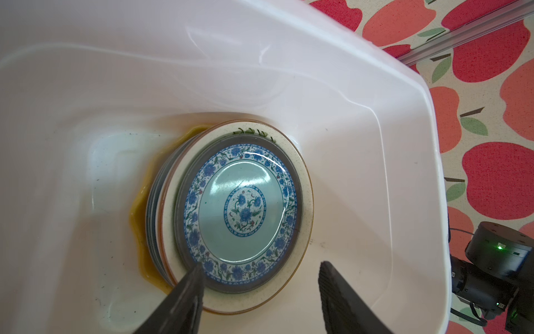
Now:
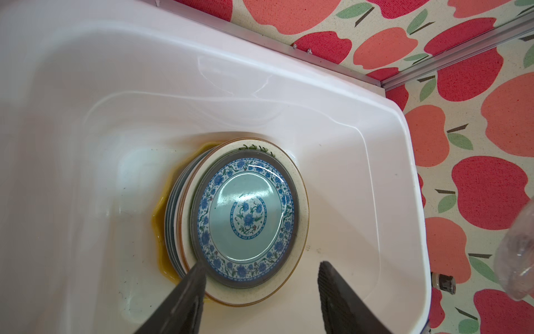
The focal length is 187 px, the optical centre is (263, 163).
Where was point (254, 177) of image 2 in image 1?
[251, 166]
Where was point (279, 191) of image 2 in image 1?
[281, 182]
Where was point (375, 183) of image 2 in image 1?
[390, 173]
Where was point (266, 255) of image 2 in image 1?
[266, 254]
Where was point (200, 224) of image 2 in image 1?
[188, 222]
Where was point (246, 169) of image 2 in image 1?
[242, 157]
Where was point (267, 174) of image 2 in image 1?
[266, 163]
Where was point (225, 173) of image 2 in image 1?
[217, 161]
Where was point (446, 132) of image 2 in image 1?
[459, 116]
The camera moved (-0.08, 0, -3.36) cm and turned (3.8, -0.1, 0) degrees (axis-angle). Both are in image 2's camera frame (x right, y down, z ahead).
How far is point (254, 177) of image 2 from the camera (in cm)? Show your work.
Match in image 1: (251, 166)
Lens distortion: small
With the camera's turn undone = (251, 166) rotated by (-3.8, 0.1, 0) degrees = (251, 178)
Disparity in x = 251 - 254 = -3 px, too small to triangulate
Depth ≈ 24.1 cm
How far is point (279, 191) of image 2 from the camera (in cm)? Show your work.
Match in image 1: (281, 182)
Lens distortion: small
With the camera's turn undone = (281, 182) rotated by (-3.8, 0.1, 0) degrees = (281, 195)
Disparity in y = 195 - 191 = 4 px, too small to triangulate
Depth ≈ 25.9 cm
